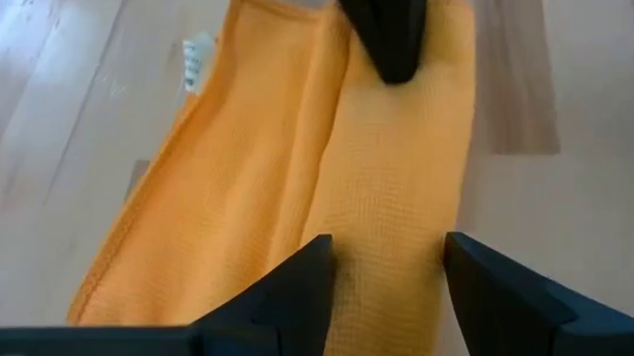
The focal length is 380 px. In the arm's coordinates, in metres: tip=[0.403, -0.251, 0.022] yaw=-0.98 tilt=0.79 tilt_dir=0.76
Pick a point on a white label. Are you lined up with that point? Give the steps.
White label: pixel (196, 60)
Going straight down, the gripper lands at: (386, 251)
Offset right in the image ~ -0.095 m
Offset up in the image ~ 0.110 m
Image right, in the arm's axes = (cos(yaw), sin(yaw)) = (cos(-0.98), sin(-0.98)) = (0.557, -0.830)
Image up, in the arm's axes = (-sin(yaw), cos(yaw)) = (0.830, 0.557)
Move = offset right * image right + offset up * image up = -0.095 * (0.557, -0.830) + 0.110 * (0.830, 0.557) = (0.038, 0.140) m
Target = tip + move = (0.403, -0.251) + (0.038, 0.140) = (0.441, -0.111) m
Length of the move = sqrt(0.038**2 + 0.140**2) = 0.145 m
Lined up (within 0.02 m)? 0.145 >= 0.02, so no
